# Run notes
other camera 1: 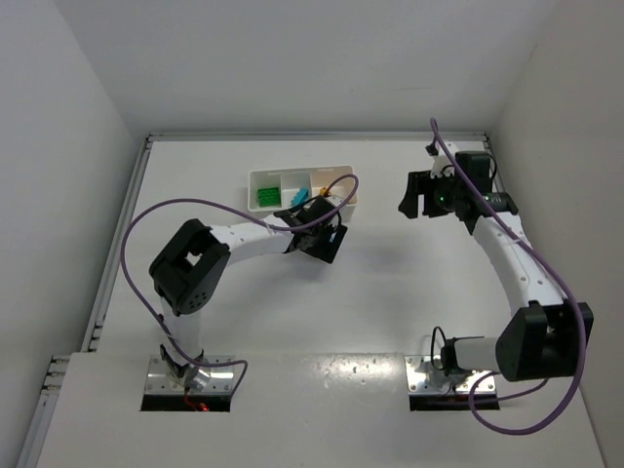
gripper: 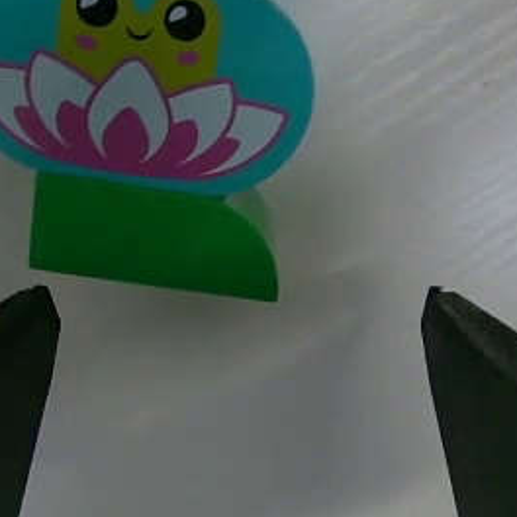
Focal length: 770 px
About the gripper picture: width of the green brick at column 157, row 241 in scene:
0.8 inches
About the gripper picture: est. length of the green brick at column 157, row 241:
1.8 inches
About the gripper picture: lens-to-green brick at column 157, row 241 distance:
5.7 inches
